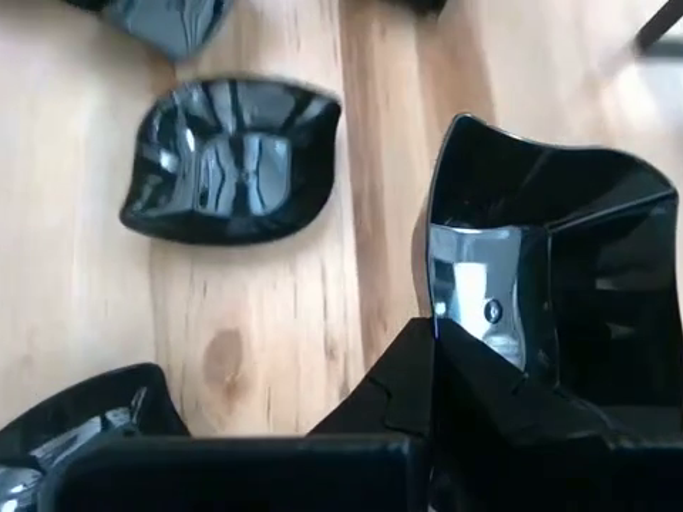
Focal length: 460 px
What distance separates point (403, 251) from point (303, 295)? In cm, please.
They're about 5.6 centimetres apart.
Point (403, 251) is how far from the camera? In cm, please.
Depth: 24.0 centimetres.
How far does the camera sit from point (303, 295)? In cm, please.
Point (303, 295) sits about 23.1 centimetres away.
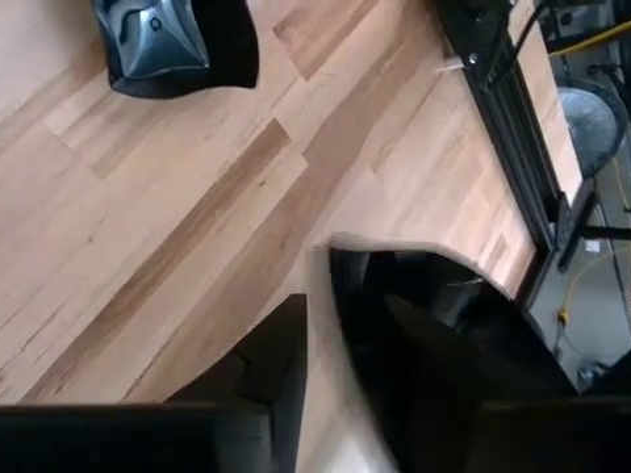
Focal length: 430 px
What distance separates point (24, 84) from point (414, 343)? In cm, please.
They're about 22.1 centimetres apart.
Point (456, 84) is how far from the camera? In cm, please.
Depth: 44.0 centimetres.
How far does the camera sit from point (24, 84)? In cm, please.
Point (24, 84) sits about 20.1 centimetres away.
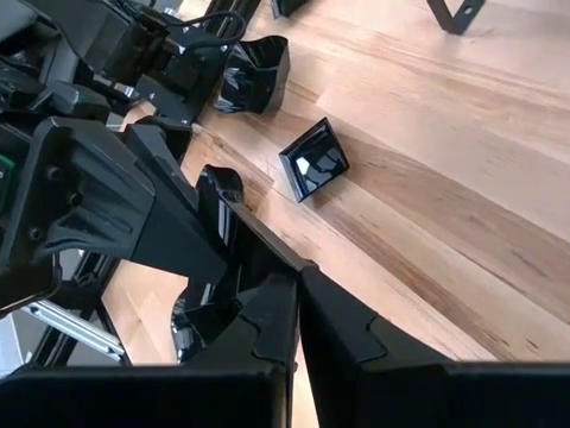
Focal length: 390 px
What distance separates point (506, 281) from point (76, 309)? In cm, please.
They're about 55.8 centimetres apart.
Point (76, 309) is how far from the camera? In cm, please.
Depth: 56.2 centimetres.
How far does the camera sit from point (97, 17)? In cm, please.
Point (97, 17) sits about 39.8 centimetres away.
